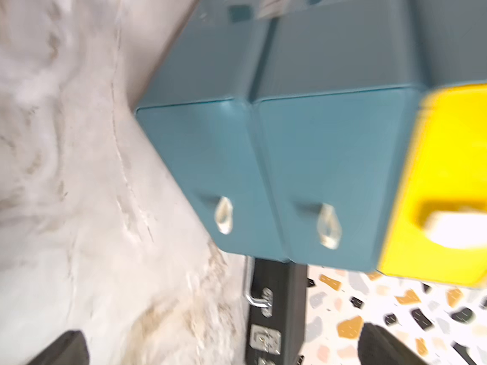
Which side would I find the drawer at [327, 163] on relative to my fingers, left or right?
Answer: Right.
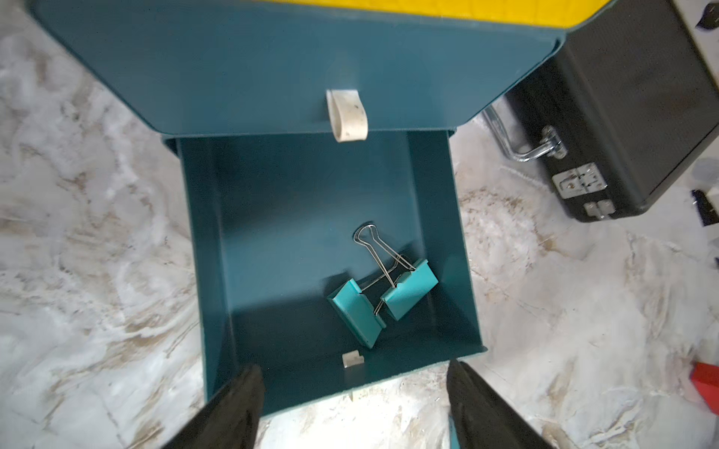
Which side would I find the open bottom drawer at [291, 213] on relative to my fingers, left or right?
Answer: Left.
